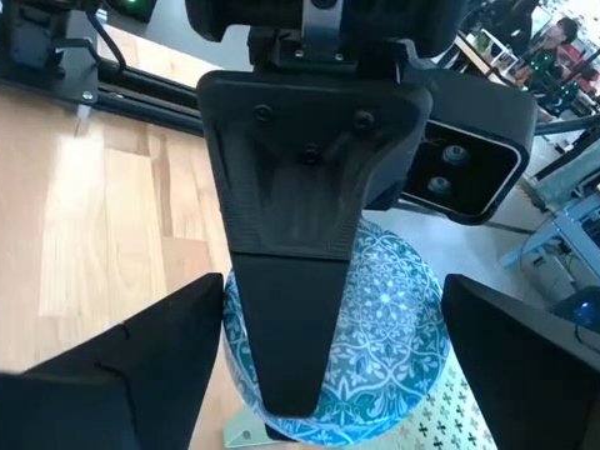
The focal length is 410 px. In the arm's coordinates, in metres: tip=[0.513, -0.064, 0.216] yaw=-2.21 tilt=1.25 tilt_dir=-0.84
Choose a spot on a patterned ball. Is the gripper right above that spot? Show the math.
Patterned ball: at (390, 349)
Spot straight below the gripper: (339, 291)
Gap right in the image ≈ 0.014 m
Gap up in the image ≈ -0.013 m
Image right, in the arm's axes = (cos(yaw), sin(yaw)) = (cos(-2.21), sin(-2.21)) = (-0.597, -0.803)
Image up, in the arm's axes = (-sin(yaw), cos(yaw)) = (0.803, -0.597)
Move = gap right × image right + gap up × image up = 0.014 × (-0.597, -0.803) + (-0.013) × (0.803, -0.597) = (-0.019, -0.003) m
New position = tip + move = (0.513, -0.064) + (-0.019, -0.003) = (0.494, -0.067) m
Length of the move = √((-0.019)² + (-0.003)²) = 0.019 m
Lined up (within 0.02 m)? 0.019 < 0.02, so yes
